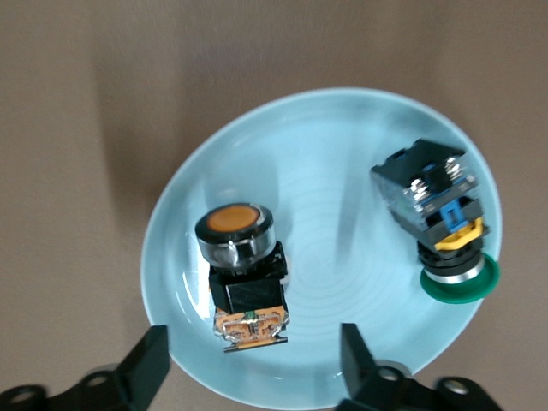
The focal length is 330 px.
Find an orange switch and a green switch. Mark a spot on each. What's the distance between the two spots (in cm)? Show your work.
Orange switch: pixel (240, 274), depth ≈ 14.8 cm
Green switch: pixel (439, 223), depth ≈ 14.5 cm
Offset in the image plane ≈ 9.1 cm
Depth offset = 14.8 - 14.5 = 0.3 cm
Total distance = sqrt(offset in the image plane^2 + depth offset^2) = sqrt(9.1^2 + 0.3^2) = 9.1 cm
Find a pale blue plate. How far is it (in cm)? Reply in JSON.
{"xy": [342, 153], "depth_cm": 16.3}
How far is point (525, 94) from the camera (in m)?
0.17
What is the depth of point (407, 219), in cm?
15.9
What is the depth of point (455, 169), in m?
0.14
